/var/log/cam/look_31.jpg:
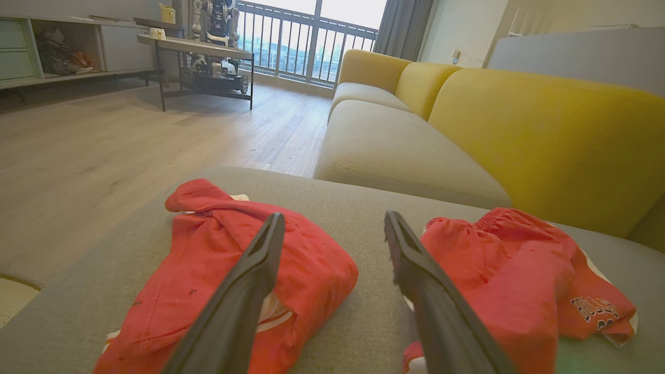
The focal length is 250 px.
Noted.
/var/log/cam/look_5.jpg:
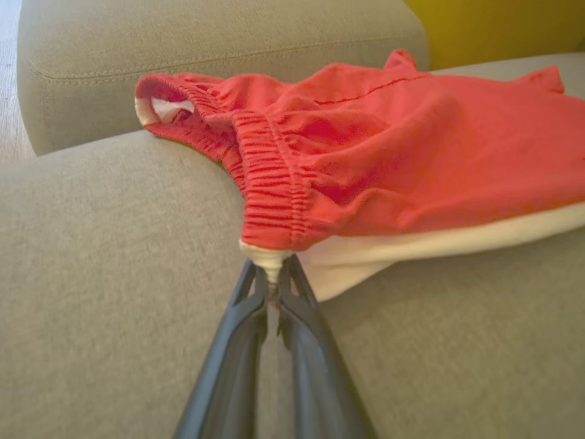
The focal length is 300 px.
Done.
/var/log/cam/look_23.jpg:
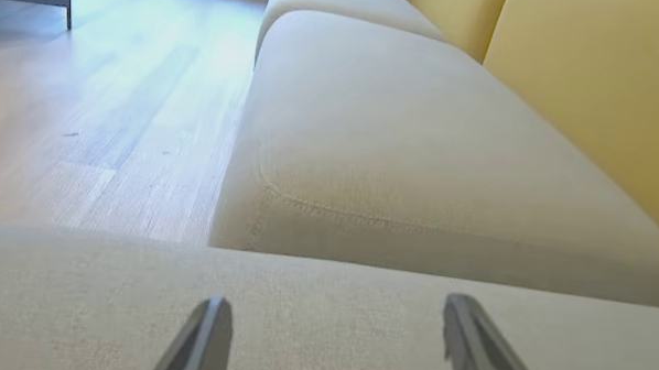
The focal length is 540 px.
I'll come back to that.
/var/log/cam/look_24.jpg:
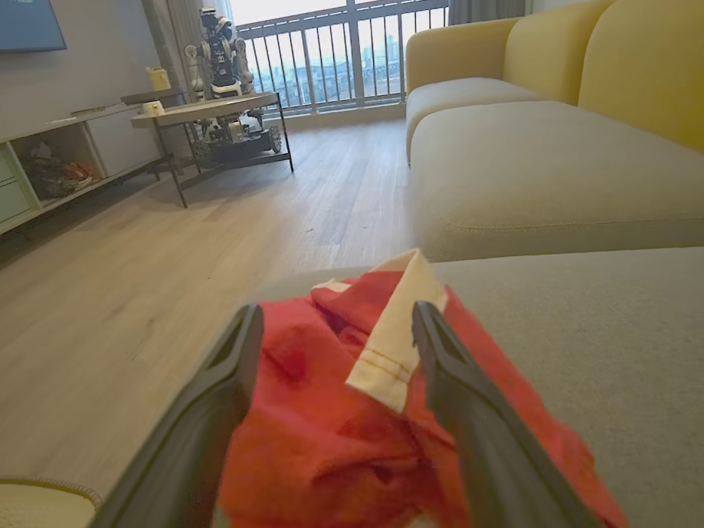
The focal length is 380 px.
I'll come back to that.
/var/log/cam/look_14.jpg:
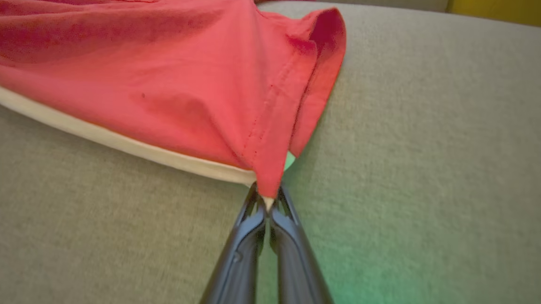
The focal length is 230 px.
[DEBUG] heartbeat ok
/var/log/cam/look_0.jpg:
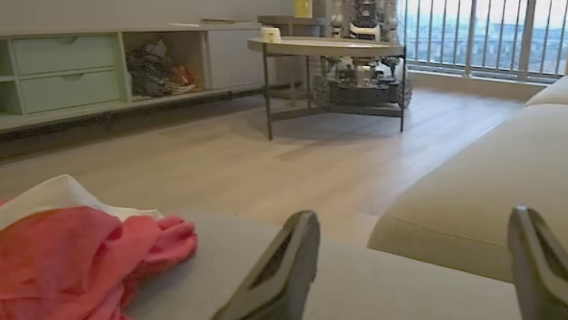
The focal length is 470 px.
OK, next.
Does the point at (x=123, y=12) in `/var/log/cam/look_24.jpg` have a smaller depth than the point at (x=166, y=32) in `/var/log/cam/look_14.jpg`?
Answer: No
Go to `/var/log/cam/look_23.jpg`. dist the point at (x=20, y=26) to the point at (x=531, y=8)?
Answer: About 174.8 centimeters
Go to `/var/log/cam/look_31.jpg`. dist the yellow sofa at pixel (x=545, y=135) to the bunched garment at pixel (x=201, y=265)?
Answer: About 89.4 centimeters
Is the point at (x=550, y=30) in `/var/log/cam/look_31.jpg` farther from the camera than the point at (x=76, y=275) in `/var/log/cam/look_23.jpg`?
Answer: Yes
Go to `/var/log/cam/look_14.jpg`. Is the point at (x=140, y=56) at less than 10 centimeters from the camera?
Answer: No
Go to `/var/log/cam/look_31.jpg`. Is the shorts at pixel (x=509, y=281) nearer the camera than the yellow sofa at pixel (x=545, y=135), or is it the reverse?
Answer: The shorts
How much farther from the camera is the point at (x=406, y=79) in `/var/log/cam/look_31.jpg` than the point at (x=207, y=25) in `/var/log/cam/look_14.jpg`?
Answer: 212.3 centimeters
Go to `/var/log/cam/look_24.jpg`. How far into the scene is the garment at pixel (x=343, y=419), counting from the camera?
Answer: About 16.1 centimeters
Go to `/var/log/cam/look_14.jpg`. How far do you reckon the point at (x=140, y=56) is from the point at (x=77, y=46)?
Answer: About 7.7 centimeters
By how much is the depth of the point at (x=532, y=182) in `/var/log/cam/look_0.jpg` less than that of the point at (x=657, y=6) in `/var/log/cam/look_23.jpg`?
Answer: 20.0 centimeters
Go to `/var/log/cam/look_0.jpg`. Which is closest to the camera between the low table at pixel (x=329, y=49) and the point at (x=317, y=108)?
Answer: The low table at pixel (x=329, y=49)
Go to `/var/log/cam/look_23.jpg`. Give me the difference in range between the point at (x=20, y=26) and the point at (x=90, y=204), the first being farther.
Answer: About 95.7 centimeters
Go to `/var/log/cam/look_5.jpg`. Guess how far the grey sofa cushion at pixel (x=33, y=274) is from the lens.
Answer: About 11.4 centimeters
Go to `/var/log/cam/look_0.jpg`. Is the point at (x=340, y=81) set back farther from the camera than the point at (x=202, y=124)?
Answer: Yes
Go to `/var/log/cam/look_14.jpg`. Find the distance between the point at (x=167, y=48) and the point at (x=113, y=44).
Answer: About 6.4 centimeters
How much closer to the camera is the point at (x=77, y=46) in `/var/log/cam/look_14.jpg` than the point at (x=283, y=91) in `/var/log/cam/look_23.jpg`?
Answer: 58.0 centimeters
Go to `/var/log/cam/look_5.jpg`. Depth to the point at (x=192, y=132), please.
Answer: About 18.0 centimeters
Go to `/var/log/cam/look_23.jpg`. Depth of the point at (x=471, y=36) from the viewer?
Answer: About 168.8 centimeters
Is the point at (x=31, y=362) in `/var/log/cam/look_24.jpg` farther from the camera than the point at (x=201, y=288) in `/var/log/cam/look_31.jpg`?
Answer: Yes
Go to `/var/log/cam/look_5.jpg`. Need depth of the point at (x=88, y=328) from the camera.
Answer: About 10.3 centimeters
